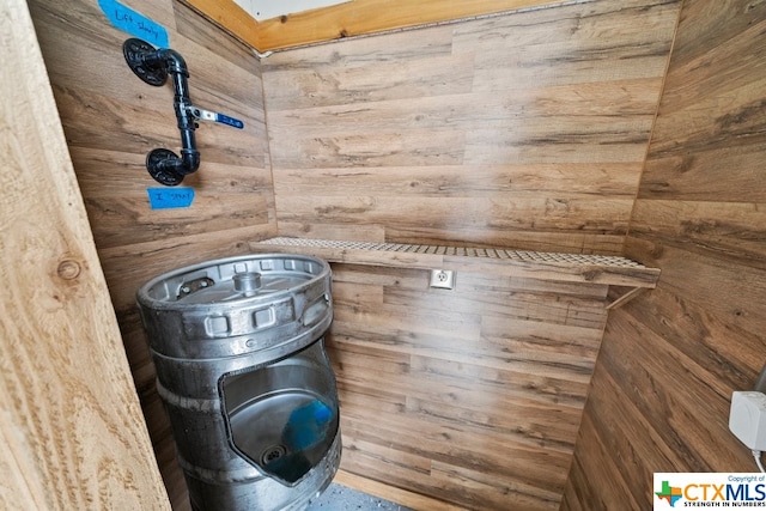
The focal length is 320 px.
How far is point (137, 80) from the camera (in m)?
0.577
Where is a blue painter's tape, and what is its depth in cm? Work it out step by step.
Position in the image: (170, 198)
Opposite edges: (149, 198), (193, 196)
Apparent size = sqrt((193 - 149)^2 + (198 - 196)^2) = 44 px
True size: about 9.0 cm
Distance from the camera = focal length * true size / apparent size = 320 * 9.0 / 44 = 65.5 cm
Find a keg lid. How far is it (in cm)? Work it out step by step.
Position in the image: (232, 280)
Opposite edges: (139, 294), (328, 266)
Apparent size = sqrt((328 - 139)^2 + (294 - 266)^2) = 191 px
True size: about 39.1 cm
Distance from the camera = focal length * true size / apparent size = 320 * 39.1 / 191 = 65.5 cm
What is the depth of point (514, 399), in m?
0.813
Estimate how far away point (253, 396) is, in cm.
74.8
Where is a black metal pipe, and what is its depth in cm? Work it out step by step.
Position in the image: (182, 107)
Opposite edges: (150, 44), (182, 180)
Apparent size = sqrt((182 - 150)^2 + (180 - 44)^2) = 140 px
True size: about 25.9 cm
Distance from the camera = focal length * true size / apparent size = 320 * 25.9 / 140 = 59.2 cm
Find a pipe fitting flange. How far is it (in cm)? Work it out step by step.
Position in the image: (141, 60)
Opposite edges: (127, 40), (162, 85)
Apparent size = sqrt((162 - 127)^2 + (85 - 40)^2) = 57 px
True size: about 10.4 cm
Distance from the camera = focal length * true size / apparent size = 320 * 10.4 / 57 = 58.4 cm
